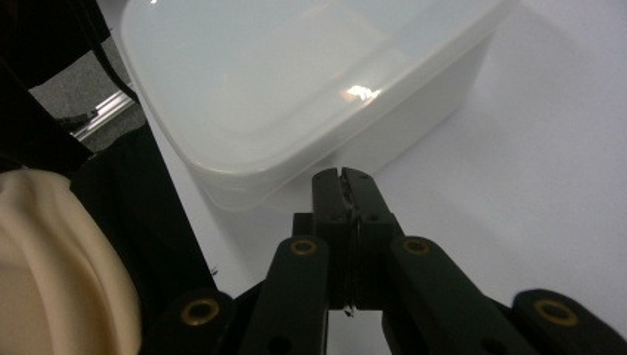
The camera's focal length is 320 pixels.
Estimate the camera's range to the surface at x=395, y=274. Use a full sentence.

The depth of the surface at x=395, y=274 is 6.8 cm.

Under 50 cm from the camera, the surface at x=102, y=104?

No.

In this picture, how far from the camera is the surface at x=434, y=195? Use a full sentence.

In this image, the depth of the surface at x=434, y=195 is roughly 13.8 cm.

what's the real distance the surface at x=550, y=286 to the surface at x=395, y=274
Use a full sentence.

The distance from the surface at x=550, y=286 to the surface at x=395, y=274 is 8.8 cm.

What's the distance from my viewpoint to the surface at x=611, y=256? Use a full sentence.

The distance between the lens and the surface at x=611, y=256 is 11.5 cm.

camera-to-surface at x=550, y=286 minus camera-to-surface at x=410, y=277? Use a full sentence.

The depth gap between the surface at x=410, y=277 and the farther surface at x=550, y=286 is 5.5 cm.

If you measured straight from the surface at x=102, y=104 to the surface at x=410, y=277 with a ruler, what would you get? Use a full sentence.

The estimated distance from the surface at x=410, y=277 to the surface at x=102, y=104 is 132.5 cm.

